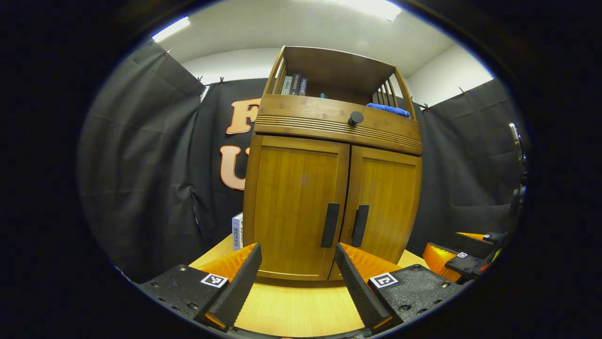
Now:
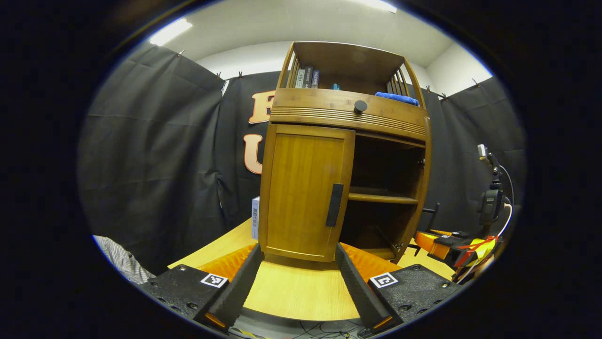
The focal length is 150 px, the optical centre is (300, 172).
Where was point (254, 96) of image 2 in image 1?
[233, 104]
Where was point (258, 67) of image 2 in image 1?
[240, 74]
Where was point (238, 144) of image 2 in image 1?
[214, 156]
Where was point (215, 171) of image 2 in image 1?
[190, 184]
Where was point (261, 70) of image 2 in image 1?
[243, 76]
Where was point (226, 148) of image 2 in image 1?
[202, 159]
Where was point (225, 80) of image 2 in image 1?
[206, 85]
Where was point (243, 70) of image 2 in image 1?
[224, 76]
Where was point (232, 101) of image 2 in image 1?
[210, 108]
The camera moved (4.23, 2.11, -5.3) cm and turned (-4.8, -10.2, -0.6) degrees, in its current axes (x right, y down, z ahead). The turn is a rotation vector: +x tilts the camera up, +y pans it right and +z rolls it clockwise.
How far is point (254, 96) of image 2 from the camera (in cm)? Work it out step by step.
Same point in image 1: (233, 104)
Lens distortion: too large to triangulate
Depth by eye ≈ 102.6 cm
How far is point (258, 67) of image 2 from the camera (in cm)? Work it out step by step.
Same point in image 1: (240, 74)
Lens distortion: too large to triangulate
Depth by eye ≈ 103.6 cm
